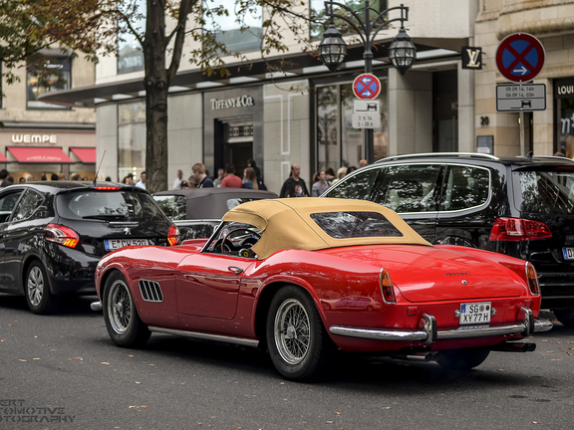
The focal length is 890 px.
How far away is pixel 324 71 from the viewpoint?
25662 mm

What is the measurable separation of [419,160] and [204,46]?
1233 centimetres

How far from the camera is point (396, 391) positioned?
238 inches

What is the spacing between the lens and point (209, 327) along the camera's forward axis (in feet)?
23.0

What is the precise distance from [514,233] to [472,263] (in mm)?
2282

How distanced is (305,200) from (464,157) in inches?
105

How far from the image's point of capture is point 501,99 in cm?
1062

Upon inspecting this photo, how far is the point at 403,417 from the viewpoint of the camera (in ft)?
17.2

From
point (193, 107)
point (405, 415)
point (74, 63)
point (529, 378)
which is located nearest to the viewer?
point (405, 415)

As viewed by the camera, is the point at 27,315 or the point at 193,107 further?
the point at 193,107

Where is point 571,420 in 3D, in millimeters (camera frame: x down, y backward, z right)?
(1193, -5163, 1649)

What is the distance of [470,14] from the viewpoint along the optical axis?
21.8m

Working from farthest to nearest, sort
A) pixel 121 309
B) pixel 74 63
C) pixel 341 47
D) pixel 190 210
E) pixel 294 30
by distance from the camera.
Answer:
pixel 74 63
pixel 294 30
pixel 341 47
pixel 190 210
pixel 121 309

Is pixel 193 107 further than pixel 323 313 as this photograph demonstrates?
Yes

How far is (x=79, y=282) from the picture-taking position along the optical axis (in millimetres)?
10470

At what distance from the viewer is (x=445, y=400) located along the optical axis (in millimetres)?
5736

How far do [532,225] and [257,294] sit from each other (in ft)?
10.6

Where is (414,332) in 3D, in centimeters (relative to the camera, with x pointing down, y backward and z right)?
(75, -566, 81)

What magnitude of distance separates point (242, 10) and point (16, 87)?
35.8m

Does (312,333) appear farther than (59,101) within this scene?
No

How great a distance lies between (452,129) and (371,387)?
18.2m

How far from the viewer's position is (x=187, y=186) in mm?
19632

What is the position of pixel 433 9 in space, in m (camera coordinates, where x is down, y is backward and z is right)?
(-5.16, -22.39, 3.69)
